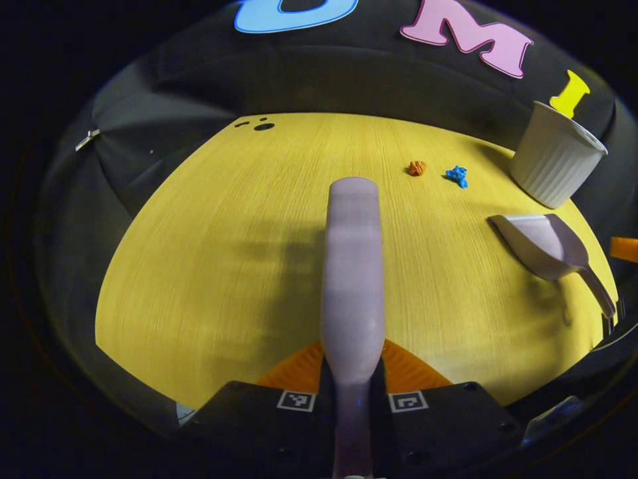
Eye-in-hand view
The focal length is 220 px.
The lilac broom at <353, 266> appears at a camera distance of 114 mm.
The camera sees the spot at <512, 220> at a depth of 260 mm.
Taking depth into account, the lilac broom at <353, 266> and the spot at <430, 122> are 641 mm apart.
The spot at <175, 173> has a depth from the camera of 367 mm.
